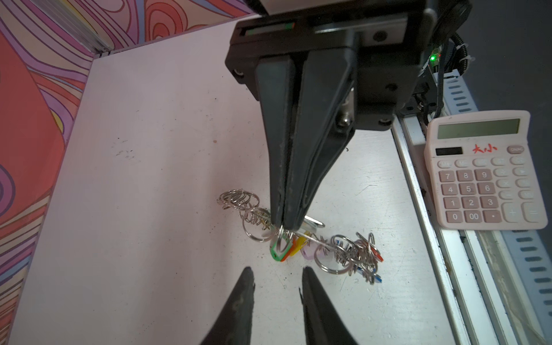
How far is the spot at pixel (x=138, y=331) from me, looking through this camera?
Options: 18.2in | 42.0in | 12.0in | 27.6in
12.0in
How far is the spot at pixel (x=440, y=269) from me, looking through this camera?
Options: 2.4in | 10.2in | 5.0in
10.2in
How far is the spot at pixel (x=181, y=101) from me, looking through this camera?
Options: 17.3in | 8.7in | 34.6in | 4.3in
17.3in
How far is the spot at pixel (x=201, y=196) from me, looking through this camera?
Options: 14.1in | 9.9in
14.1in
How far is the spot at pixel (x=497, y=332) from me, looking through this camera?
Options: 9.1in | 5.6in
9.1in
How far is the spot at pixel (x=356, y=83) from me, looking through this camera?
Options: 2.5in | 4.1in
4.1in
